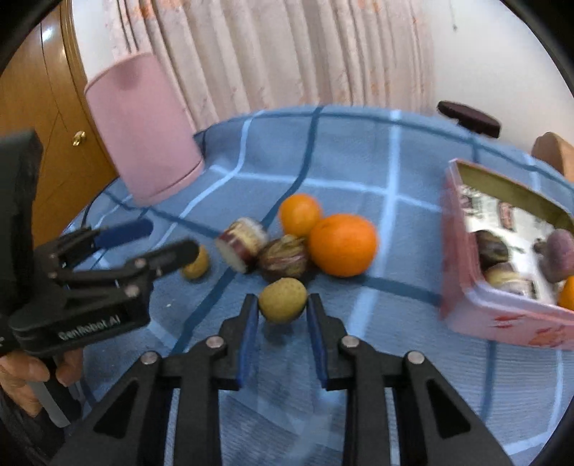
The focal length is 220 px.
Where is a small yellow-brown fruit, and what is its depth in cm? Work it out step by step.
Position in the image: (283, 300)
Edges: (261, 313), (306, 288)
Size in the image = sqrt((306 - 261)**2 + (313 - 288)**2) = 51 px
True size ~ 2.7 cm
Depth = focal length * true size / size in the image = 220 * 2.7 / 51 = 11.6 cm
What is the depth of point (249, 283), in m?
0.160
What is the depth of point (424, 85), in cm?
128.8
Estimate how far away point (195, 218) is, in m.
0.227
